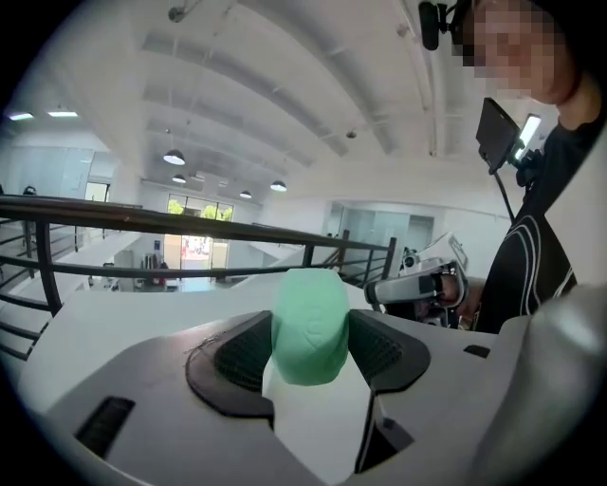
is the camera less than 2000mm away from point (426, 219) No
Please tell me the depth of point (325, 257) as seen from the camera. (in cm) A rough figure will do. 360
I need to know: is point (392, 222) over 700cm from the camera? No
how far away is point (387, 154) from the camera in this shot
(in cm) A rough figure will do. 302
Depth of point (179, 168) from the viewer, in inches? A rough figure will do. 169
